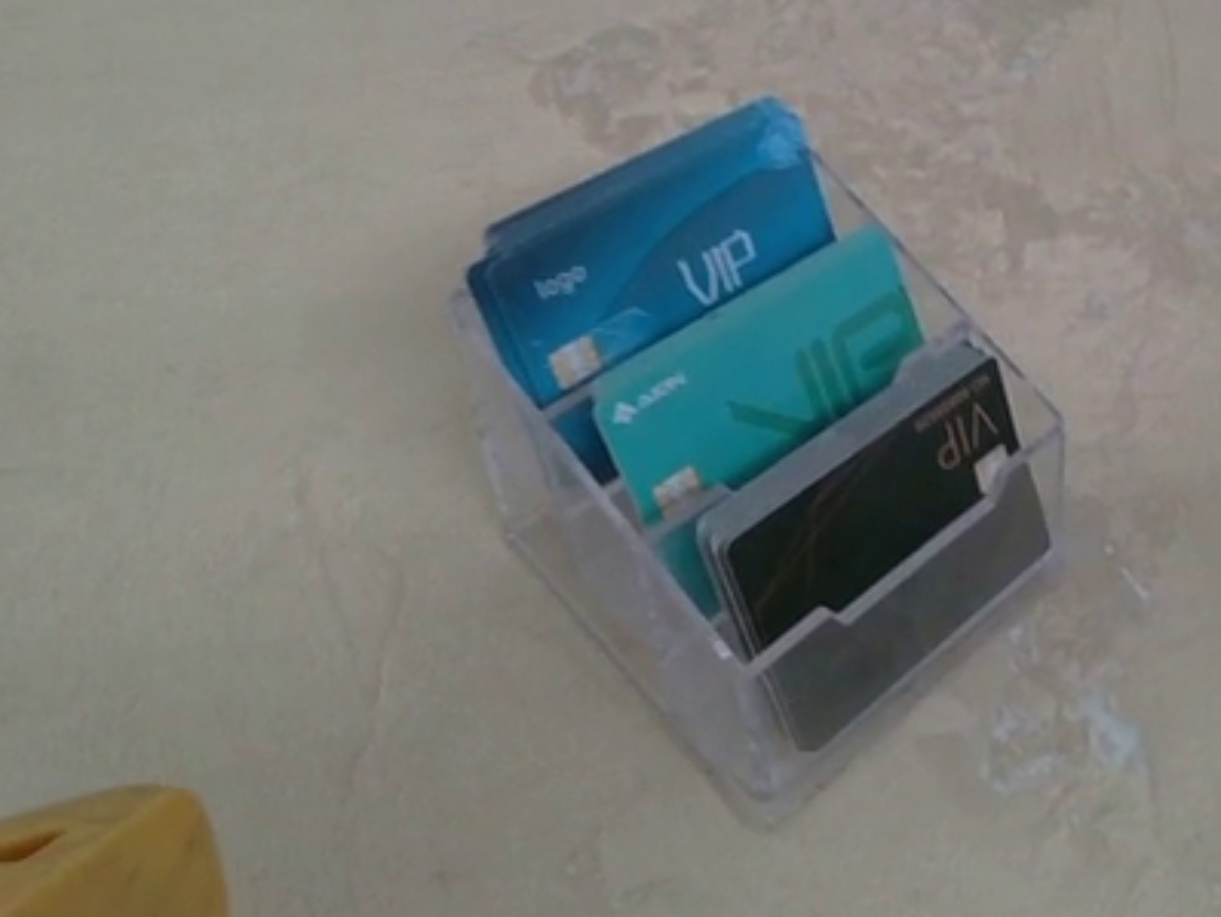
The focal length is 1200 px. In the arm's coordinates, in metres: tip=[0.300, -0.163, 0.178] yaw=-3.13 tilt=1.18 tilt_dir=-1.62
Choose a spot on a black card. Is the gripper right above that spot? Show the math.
Black card: pixel (860, 504)
Spot straight below the gripper: below the image
Gap right in the image ≈ 0.031 m
Gap up in the image ≈ 0.117 m
Image right, in the arm's axes = (cos(yaw), sin(yaw)) = (cos(-3.13), sin(-3.13)) = (-1.000, -0.012)
Image up, in the arm's axes = (-sin(yaw), cos(yaw)) = (0.012, -1.000)
Move = gap right · image right + gap up · image up = 0.031 · (-1.000, -0.012) + 0.117 · (0.012, -1.000) = (-0.030, -0.117) m
Target = tip + move = (0.300, -0.163) + (-0.030, -0.117) = (0.270, -0.280) m
Distance to move = √((-0.030)² + (-0.117)²) = 0.121 m
Lined up (within 0.02 m)? 0.121 ≥ 0.02, so no
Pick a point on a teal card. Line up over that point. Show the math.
Teal card: pixel (756, 384)
Spot straight below the gripper: below the image
Gap right in the image ≈ 0.007 m
Gap up in the image ≈ 0.141 m
Image right, in the arm's axes = (cos(yaw), sin(yaw)) = (cos(-3.13), sin(-3.13)) = (-1.000, -0.012)
Image up, in the arm's axes = (-sin(yaw), cos(yaw)) = (0.012, -1.000)
Move = gap right · image right + gap up · image up = 0.007 · (-1.000, -0.012) + 0.141 · (0.012, -1.000) = (-0.005, -0.141) m
Target = tip + move = (0.300, -0.163) + (-0.005, -0.141) = (0.295, -0.304) m
Distance to move = √((-0.005)² + (-0.141)²) = 0.141 m
Lined up already (within 0.02 m)? 0.141 ≥ 0.02, so no
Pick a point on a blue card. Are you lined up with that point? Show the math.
Blue card: pixel (667, 262)
Spot straight below the gripper: below the image
Gap right in the image ≈ -0.016 m
Gap up in the image ≈ 0.164 m
Image right, in the arm's axes = (cos(yaw), sin(yaw)) = (cos(-3.13), sin(-3.13)) = (-1.000, -0.012)
Image up, in the arm's axes = (-sin(yaw), cos(yaw)) = (0.012, -1.000)
Move = gap right · image right + gap up · image up = -0.016 · (-1.000, -0.012) + 0.164 · (0.012, -1.000) = (0.018, -0.164) m
Target = tip + move = (0.300, -0.163) + (0.018, -0.164) = (0.318, -0.327) m
Distance to move = √(0.018² + (-0.164)²) = 0.165 m
Lined up (within 0.02 m)? 0.165 ≥ 0.02, so no
